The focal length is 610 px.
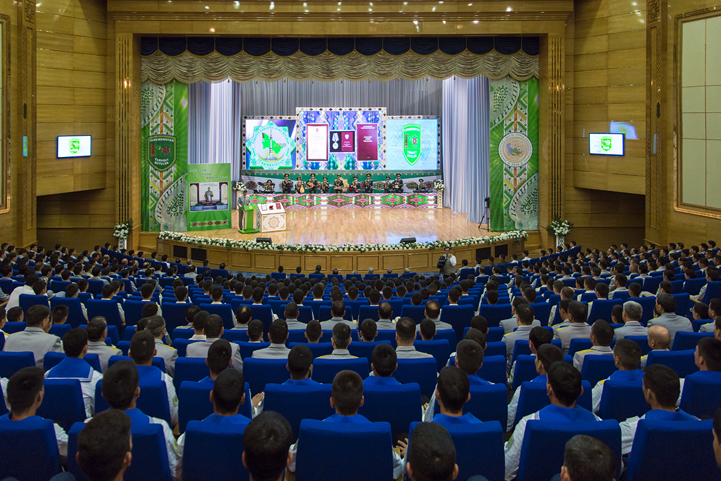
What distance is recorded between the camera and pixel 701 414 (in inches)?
152

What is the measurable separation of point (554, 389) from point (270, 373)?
2.11 metres

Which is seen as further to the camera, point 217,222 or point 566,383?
point 217,222

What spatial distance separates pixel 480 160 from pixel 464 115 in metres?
2.08

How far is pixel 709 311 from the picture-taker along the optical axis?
20.4 feet

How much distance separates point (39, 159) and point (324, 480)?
50.9 ft

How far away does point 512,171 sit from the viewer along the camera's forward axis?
18.5m

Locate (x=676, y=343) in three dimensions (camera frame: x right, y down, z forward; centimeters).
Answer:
(275, 90, 528)

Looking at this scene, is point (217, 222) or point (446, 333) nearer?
point (446, 333)

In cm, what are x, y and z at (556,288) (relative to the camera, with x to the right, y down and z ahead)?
(265, 66, 823)

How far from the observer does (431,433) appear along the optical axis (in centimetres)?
239

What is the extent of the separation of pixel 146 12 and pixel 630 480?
17.3 metres

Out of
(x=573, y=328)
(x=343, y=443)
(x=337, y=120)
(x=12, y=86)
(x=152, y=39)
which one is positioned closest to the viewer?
(x=343, y=443)

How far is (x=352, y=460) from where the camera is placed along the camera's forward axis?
2.85 meters

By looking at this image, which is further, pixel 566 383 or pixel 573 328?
pixel 573 328

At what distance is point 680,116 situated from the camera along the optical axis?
15.0 m

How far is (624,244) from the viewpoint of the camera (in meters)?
14.6

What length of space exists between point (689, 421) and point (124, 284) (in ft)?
28.4

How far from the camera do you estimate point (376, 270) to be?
15781 mm

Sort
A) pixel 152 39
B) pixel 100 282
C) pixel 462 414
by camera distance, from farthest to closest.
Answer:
pixel 152 39
pixel 100 282
pixel 462 414

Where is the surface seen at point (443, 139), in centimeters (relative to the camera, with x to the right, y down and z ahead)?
(375, -456, 2731)

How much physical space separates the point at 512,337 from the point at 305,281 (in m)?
5.11

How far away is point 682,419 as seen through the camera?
3.13 meters
